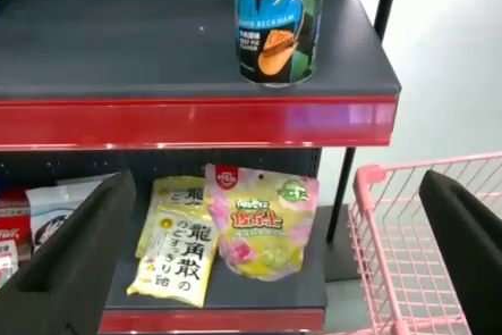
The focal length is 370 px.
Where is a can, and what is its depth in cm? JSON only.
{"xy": [279, 15], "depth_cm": 24.2}
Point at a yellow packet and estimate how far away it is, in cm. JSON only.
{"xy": [176, 262], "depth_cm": 63.7}
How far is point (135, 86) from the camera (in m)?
0.29
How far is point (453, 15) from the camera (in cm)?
235.6
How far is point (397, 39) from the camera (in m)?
2.17
